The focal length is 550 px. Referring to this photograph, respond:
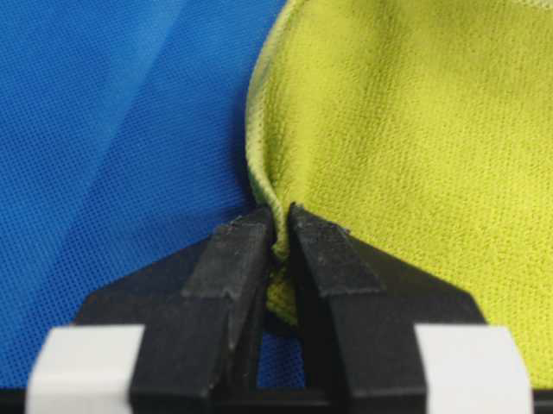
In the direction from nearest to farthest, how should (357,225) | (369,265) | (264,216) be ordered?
(369,265) < (264,216) < (357,225)

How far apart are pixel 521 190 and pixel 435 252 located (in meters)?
0.035

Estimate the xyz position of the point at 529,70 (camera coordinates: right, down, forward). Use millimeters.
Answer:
(88, -45, 183)

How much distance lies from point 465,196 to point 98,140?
0.112 m

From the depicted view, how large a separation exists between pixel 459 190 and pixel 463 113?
2.7cm

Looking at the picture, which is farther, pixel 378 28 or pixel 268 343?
pixel 378 28

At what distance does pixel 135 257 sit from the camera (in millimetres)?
154

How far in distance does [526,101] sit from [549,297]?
65 millimetres

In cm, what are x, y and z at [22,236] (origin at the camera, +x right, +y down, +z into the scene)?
(-6.7, 0.9, 15.0)

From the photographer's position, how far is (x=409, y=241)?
0.166 meters

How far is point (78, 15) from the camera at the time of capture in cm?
17.9

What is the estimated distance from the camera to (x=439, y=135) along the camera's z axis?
17.6 centimetres

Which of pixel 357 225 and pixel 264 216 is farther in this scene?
pixel 357 225

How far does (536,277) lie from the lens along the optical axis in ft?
0.534

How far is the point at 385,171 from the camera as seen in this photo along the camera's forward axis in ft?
0.561

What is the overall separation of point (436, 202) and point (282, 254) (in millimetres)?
52

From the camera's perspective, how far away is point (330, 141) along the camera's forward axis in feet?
0.572

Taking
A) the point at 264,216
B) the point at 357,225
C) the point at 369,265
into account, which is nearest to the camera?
the point at 369,265

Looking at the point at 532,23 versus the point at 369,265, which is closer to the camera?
the point at 369,265

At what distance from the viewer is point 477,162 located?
17.4 cm

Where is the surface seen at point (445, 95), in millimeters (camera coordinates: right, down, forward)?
(59, -36, 181)

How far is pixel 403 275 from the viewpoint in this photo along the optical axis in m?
0.091

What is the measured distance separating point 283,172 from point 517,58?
9.1cm
